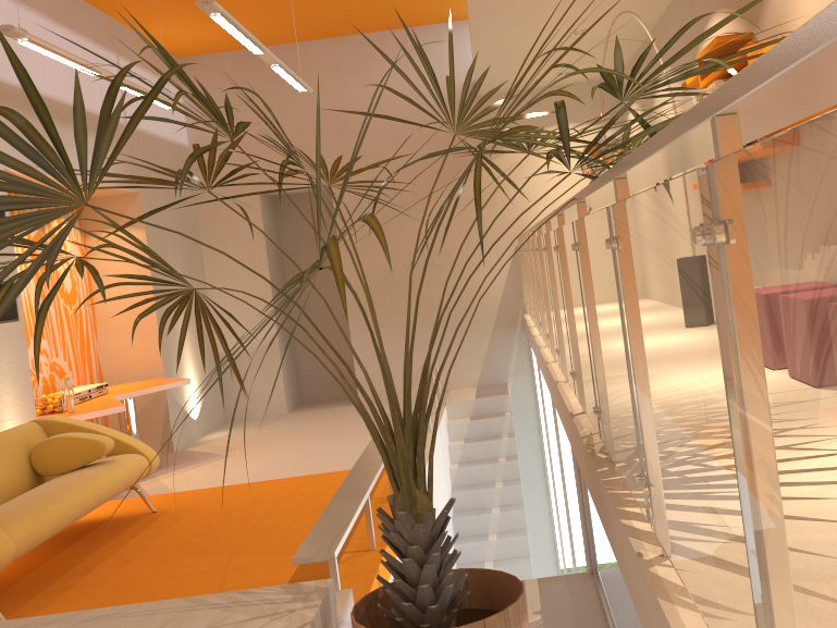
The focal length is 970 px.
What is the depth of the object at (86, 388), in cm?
837.5
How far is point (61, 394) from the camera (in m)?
8.00
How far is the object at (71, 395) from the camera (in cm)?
734.1
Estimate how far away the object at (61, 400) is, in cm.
802.0
